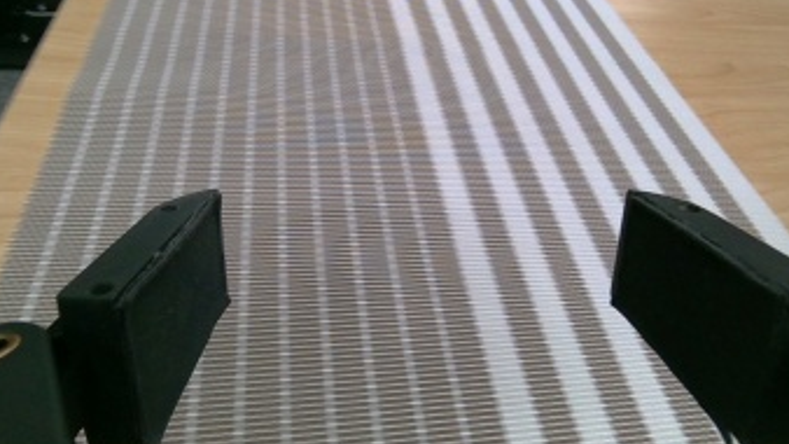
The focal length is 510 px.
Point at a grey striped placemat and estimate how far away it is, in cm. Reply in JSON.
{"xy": [374, 66], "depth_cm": 25.2}
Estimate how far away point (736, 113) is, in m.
0.271
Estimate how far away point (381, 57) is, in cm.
25.8
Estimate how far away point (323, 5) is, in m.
0.283
